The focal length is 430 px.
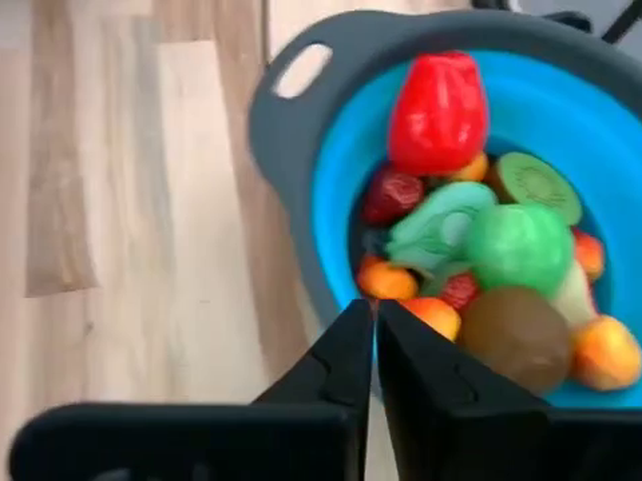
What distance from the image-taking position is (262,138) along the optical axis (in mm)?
166

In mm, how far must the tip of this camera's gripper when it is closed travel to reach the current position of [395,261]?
113

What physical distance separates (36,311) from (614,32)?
0.371m

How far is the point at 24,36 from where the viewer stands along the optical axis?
12.77 inches

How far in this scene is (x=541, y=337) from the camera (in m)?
0.172

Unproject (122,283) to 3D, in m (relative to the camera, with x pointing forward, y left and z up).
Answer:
(0.270, 0.122, -0.027)

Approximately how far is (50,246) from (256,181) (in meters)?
0.134

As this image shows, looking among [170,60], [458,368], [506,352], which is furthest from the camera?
[170,60]

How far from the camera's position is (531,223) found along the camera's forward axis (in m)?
0.191

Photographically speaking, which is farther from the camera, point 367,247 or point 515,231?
point 367,247

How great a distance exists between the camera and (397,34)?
190 millimetres

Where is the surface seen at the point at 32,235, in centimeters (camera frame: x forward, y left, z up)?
(27.4, 17.9, 0.3)

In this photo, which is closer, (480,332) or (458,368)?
(458,368)

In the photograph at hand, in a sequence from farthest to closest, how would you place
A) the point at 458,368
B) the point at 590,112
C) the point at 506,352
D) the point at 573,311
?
the point at 590,112, the point at 573,311, the point at 506,352, the point at 458,368

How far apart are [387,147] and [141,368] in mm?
186

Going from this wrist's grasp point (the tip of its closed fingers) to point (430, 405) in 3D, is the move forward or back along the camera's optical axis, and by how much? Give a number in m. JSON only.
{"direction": "back", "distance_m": 0.046}

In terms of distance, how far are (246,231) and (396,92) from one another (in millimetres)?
135

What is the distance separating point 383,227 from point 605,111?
0.125m

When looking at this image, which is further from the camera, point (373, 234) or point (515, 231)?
point (373, 234)

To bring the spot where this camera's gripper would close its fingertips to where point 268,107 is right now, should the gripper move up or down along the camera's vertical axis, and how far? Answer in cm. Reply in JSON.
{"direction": "up", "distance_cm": 7.1}

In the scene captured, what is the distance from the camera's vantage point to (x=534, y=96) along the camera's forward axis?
0.223m

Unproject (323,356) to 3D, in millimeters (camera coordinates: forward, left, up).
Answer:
(73, 0, -20)

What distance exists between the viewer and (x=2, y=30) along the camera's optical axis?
0.324 meters

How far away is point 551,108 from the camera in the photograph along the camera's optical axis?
0.223 m

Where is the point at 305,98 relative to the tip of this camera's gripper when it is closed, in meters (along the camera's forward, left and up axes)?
(0.065, 0.020, 0.076)

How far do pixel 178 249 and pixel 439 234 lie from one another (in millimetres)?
163

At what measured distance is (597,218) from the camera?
0.746 ft
